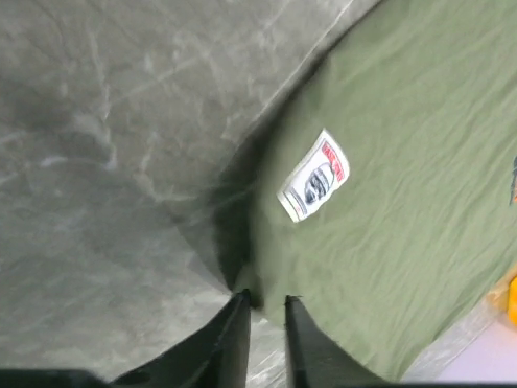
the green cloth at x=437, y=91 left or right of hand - Right
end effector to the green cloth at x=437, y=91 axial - 13.3 centimetres
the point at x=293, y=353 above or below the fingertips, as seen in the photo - Below
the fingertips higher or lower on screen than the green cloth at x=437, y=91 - Lower
